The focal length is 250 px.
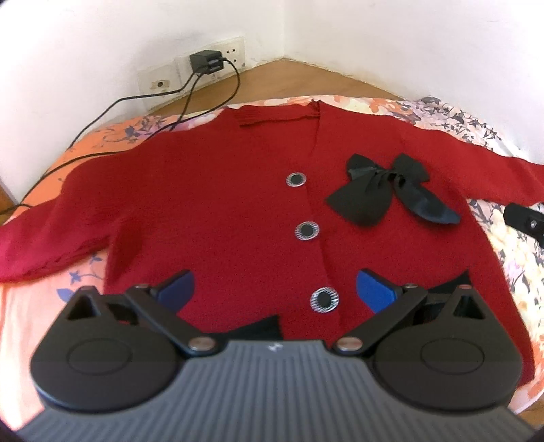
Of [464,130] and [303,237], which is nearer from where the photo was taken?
[303,237]

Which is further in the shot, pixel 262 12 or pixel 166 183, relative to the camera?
pixel 262 12

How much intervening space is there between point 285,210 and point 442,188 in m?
0.22

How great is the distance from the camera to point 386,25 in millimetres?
410

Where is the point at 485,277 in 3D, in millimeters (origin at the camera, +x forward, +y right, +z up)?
(206, 237, -76)

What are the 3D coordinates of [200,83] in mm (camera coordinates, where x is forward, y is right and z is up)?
(504, -173, 289)

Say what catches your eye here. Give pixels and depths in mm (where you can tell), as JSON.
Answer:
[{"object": "flowered cloth", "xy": [41, 306]}, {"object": "black charger", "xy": [206, 61], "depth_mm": 419}, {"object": "small red knitted cardigan", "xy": [218, 204], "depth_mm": 276}, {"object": "wooden floor", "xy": [289, 75], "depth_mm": 560}, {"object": "black bow", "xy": [384, 190], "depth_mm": 287}]

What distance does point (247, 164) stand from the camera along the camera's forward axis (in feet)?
1.05

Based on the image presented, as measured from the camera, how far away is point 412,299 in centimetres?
7.9

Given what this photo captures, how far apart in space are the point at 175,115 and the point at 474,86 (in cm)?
60.1

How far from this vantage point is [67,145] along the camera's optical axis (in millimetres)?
339

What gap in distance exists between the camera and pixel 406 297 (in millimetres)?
81

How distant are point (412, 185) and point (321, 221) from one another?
13.9 centimetres

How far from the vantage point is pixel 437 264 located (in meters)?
0.22

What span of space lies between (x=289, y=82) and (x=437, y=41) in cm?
35.5

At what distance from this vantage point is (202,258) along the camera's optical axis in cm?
23.3

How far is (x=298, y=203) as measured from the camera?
277 mm

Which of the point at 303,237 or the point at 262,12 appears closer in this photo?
the point at 303,237
